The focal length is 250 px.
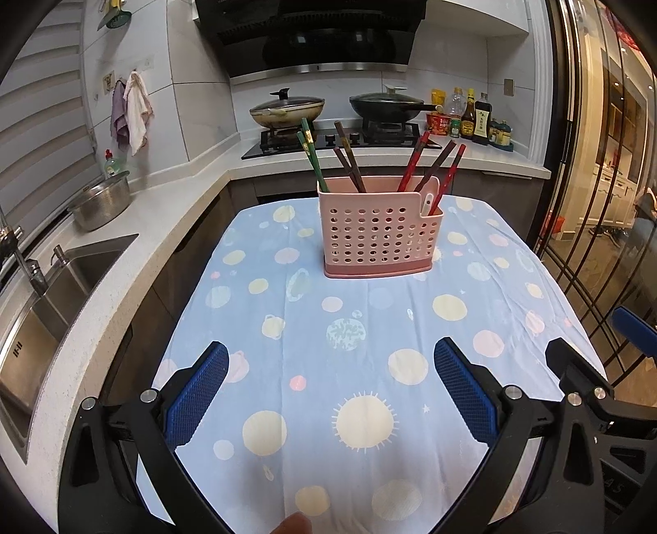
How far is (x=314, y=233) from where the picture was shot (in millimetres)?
503

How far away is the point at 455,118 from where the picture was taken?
3.293ft

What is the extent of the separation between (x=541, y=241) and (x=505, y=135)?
1.782ft

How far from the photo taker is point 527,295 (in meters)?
0.336

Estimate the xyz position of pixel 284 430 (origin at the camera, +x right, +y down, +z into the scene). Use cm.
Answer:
(-4.8, 17.4, 22.5)

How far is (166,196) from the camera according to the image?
25.27 inches

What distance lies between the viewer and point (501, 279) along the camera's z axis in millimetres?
372

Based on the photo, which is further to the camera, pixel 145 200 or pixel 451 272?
pixel 145 200

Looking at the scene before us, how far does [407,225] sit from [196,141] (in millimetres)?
842

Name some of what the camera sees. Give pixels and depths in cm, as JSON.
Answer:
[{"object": "pink perforated plastic caddy", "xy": [379, 229], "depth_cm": 34.8}, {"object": "bench", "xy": [369, 328], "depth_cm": 32.5}]

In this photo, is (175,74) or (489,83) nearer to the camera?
(175,74)

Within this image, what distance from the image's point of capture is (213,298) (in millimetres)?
382

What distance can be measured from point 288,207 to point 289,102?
1.867 feet

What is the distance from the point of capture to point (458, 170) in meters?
0.778

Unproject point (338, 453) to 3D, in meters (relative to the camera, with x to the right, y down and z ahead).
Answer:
(0.009, 0.188, 0.204)

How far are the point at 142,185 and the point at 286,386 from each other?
3.102 feet

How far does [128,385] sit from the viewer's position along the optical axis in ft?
0.935

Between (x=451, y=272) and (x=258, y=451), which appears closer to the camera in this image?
(x=258, y=451)
